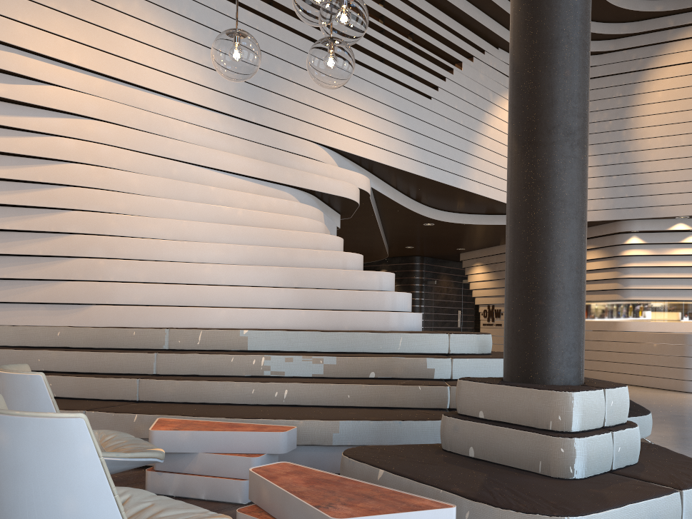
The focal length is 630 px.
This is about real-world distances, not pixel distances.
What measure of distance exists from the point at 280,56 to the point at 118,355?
11.4 ft

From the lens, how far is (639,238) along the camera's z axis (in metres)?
10.4

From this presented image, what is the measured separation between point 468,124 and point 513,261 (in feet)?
21.5

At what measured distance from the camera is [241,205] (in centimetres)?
583

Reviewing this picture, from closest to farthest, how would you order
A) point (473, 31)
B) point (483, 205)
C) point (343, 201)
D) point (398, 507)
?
point (398, 507) → point (343, 201) → point (473, 31) → point (483, 205)

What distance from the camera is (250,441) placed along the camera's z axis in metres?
3.38

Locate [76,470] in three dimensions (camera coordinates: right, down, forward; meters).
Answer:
(-0.62, 0.49, 1.41)

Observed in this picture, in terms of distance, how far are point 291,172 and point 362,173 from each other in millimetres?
1617

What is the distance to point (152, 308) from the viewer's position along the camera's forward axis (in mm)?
4890

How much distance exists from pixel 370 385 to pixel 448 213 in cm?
679

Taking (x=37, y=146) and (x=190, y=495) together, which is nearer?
(x=190, y=495)

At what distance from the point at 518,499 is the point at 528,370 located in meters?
0.80

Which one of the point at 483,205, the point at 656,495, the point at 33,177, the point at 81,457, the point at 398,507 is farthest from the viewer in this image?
the point at 483,205

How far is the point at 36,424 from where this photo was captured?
140 centimetres

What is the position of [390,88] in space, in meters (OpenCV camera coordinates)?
(0.53, -2.06, 7.86)

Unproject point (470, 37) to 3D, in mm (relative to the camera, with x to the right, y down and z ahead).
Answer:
(1788, -3159, 9393)

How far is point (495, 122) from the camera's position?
386 inches

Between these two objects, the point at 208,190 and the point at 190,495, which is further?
the point at 208,190

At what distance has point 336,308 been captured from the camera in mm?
5338

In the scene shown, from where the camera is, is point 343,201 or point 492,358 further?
point 343,201

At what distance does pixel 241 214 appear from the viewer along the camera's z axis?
18.6ft

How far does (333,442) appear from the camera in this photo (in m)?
3.84

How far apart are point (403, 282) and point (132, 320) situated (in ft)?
38.8
